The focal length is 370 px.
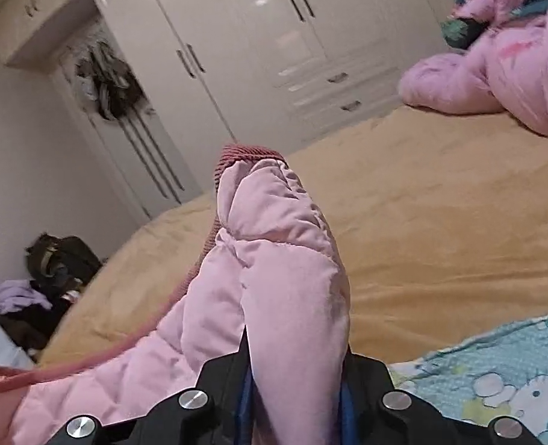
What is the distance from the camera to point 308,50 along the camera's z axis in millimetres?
2208

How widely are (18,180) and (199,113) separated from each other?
56.69 inches

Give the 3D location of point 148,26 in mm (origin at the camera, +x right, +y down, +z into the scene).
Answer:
(-871, -1341, 2175)

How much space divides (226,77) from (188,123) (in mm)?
414

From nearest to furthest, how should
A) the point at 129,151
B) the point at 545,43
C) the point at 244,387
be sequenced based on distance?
the point at 244,387 < the point at 545,43 < the point at 129,151

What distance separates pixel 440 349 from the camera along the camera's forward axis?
1.237 feet

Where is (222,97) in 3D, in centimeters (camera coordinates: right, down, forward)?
(-35.2, -84.0, 238.0)

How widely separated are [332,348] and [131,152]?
11.152 feet

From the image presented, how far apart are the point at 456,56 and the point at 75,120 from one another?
10.577 ft

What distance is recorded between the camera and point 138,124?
9.855 feet

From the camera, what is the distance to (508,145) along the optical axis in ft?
2.367

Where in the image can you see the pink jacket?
[280,264]

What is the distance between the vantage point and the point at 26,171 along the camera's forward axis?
2331 mm

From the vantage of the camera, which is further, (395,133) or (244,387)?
(395,133)

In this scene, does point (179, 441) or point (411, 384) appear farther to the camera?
point (411, 384)

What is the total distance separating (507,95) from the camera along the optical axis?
0.735m

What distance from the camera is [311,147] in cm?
149.1

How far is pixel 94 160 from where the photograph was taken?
125.38 inches
